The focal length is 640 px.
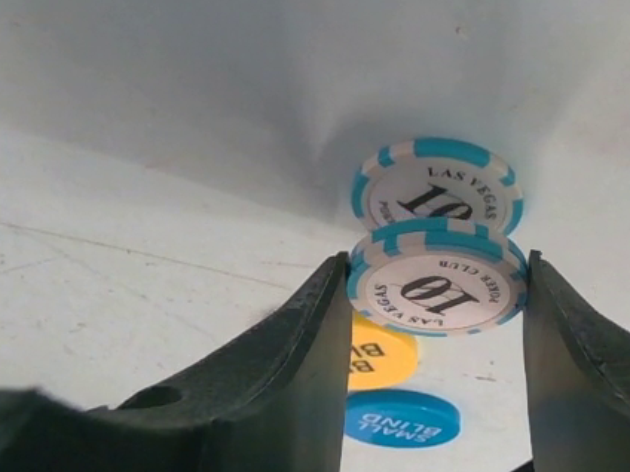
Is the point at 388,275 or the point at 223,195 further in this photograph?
the point at 223,195

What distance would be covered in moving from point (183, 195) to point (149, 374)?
0.12m

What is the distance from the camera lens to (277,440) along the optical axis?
0.261 ft

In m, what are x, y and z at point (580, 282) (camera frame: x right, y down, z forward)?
(0.073, 0.013, 0.167)

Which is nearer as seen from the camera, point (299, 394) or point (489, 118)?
point (299, 394)

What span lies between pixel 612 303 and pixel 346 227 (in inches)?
3.16

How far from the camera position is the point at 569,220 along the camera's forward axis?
0.480 feet

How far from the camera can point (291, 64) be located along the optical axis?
0.12 meters

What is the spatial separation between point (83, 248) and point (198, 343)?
58 mm

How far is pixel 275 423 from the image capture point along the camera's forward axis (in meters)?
0.08

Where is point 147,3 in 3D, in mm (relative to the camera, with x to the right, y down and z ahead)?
(-29, -41, 119)

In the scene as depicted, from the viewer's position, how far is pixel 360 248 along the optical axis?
138 millimetres

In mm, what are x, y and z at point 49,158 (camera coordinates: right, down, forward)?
(-60, -18, 161)

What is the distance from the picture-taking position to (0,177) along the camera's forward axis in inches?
6.74

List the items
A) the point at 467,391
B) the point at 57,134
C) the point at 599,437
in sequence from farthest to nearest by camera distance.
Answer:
the point at 467,391, the point at 57,134, the point at 599,437

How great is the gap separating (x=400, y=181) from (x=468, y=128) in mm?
21

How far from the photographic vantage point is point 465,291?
5.35 inches

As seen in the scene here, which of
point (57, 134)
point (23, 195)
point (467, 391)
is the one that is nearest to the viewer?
point (57, 134)

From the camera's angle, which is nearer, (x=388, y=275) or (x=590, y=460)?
(x=590, y=460)

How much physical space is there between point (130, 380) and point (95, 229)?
0.342 feet

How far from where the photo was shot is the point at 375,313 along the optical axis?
0.481ft

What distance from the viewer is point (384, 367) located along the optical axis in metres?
0.21
